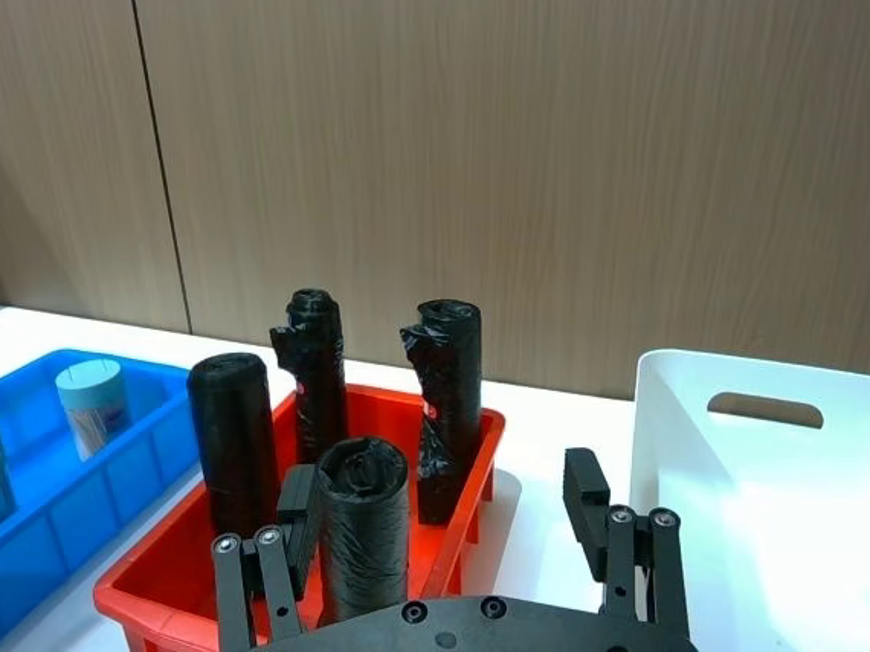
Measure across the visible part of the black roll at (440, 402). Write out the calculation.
Real size ~ 16.2 cm
Endpoints: (440, 300), (440, 522)
Apparent size = 522 - 300 = 222 px
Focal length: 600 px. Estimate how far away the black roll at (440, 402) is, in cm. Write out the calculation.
Depth = focal length * real size / apparent size = 600 * 16.2 / 222 = 43.8 cm
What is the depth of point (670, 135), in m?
0.51
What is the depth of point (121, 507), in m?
0.44
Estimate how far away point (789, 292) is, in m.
0.52
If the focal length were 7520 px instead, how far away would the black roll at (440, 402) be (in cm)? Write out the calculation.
Depth = focal length * real size / apparent size = 7520 * 16.2 / 222 = 548.8 cm
